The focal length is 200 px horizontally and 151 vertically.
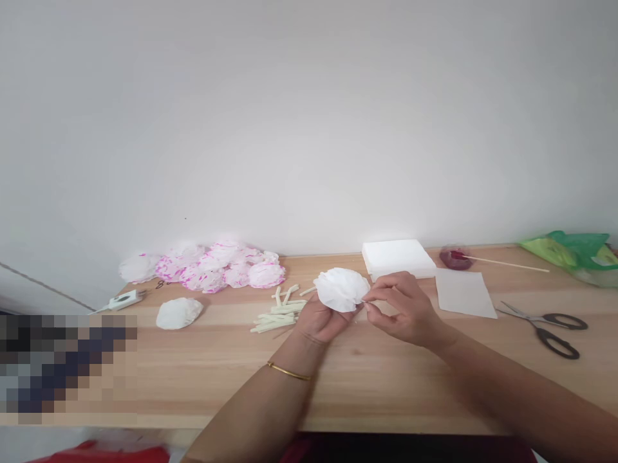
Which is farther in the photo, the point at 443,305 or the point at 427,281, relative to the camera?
the point at 427,281

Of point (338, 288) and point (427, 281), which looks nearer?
point (338, 288)

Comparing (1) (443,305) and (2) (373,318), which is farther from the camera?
(1) (443,305)

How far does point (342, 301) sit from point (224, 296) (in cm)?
31.2

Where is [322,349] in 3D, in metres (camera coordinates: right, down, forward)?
(0.021, 0.243, 0.318)

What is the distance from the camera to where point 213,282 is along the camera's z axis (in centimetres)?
49.2

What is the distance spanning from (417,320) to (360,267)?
9.89 inches

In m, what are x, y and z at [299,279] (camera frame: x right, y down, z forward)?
(-0.022, 0.152, 0.491)

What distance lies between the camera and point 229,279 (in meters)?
0.49

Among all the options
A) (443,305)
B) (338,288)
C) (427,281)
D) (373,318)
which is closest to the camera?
(373,318)

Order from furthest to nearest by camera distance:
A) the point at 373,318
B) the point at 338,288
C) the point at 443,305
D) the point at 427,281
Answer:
the point at 427,281 → the point at 443,305 → the point at 338,288 → the point at 373,318

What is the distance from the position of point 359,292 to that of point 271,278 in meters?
0.23

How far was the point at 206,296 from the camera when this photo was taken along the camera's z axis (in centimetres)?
50.0

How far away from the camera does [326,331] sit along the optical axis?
1.052ft

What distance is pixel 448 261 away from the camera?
45.3cm

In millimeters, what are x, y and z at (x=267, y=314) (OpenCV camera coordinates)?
(-82, 222, 416)

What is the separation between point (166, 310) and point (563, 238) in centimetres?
85.9

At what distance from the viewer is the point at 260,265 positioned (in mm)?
489

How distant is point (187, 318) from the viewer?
43.9 cm

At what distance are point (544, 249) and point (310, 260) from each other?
54.4 cm

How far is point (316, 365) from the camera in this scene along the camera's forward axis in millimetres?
309

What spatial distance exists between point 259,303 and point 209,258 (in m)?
0.18

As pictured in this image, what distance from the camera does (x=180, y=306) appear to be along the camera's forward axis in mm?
440
